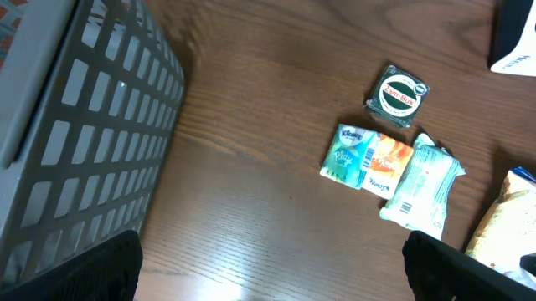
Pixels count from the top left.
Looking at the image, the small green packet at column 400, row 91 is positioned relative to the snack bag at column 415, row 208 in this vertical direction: up.
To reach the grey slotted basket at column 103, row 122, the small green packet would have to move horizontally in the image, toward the left.
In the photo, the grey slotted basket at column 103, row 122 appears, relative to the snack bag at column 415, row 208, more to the left.
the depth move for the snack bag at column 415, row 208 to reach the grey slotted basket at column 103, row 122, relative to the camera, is closer
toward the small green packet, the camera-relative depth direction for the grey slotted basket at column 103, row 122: farther
